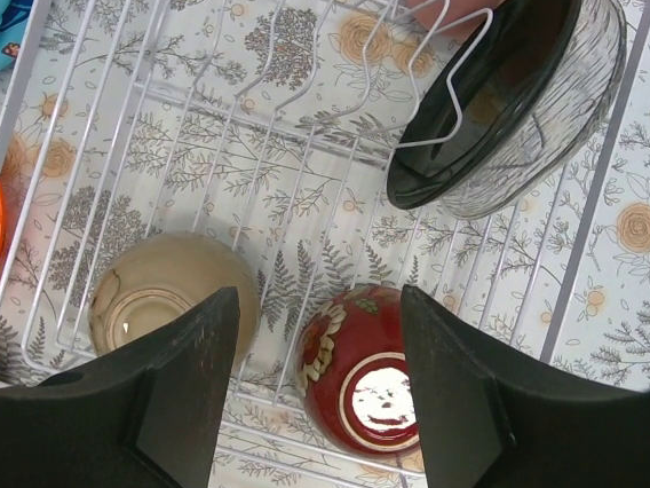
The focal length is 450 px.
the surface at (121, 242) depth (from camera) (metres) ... 0.336
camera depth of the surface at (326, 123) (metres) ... 0.340
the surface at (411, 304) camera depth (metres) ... 0.133
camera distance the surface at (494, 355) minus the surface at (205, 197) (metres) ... -0.249
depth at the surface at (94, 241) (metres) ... 0.336
